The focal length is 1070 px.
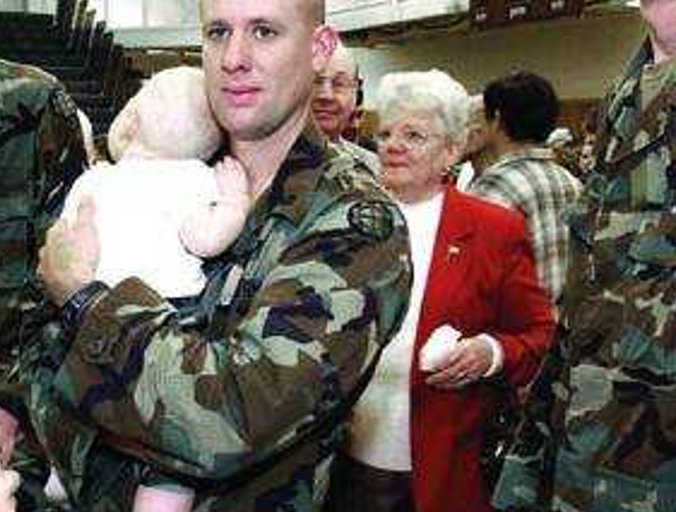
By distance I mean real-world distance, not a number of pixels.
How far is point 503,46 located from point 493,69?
0.35 meters

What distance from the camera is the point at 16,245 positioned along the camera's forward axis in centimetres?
259

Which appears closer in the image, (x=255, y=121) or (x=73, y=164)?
(x=255, y=121)

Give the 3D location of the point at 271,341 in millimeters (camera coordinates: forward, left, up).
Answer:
(1471, 92, -117)

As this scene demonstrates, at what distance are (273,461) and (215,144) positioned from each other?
0.59 m

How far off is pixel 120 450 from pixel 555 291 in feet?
7.15

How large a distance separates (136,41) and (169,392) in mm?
17027

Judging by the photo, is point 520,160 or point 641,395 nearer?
point 641,395

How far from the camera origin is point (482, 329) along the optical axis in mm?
3003

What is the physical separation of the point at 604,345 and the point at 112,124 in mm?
964

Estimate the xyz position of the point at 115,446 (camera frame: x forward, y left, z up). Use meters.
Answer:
(1.56, 0.33, -0.28)

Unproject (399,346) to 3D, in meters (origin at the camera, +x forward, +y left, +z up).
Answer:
(2.91, -0.16, -0.24)

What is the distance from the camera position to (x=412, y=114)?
120 inches

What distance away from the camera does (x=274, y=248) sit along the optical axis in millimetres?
1653

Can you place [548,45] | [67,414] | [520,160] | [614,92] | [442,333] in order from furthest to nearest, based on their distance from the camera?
[548,45] → [520,160] → [442,333] → [614,92] → [67,414]

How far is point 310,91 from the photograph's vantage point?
69.8 inches

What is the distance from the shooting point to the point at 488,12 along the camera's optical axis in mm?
13005

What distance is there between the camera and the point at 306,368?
4.81ft

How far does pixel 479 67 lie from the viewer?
51.3ft

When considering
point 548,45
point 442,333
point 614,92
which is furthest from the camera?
point 548,45

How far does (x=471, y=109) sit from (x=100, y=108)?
923cm

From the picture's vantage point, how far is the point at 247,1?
1.70 metres

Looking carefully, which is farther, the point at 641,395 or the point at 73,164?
the point at 73,164
